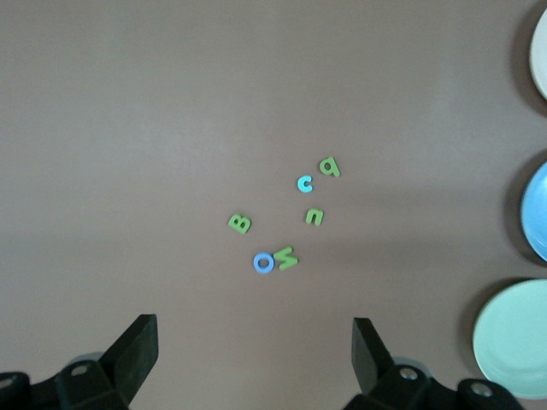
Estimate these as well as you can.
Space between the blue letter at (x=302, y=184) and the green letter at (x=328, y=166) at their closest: 1.9 cm
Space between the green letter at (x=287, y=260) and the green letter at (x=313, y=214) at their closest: 4.5 cm
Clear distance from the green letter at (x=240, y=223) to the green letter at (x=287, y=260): 5.7 cm
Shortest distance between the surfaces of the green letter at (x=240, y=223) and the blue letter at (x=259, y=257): 4.0 cm
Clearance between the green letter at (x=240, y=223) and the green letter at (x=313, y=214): 8.9 cm
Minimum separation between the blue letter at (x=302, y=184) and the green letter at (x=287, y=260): 9.0 cm
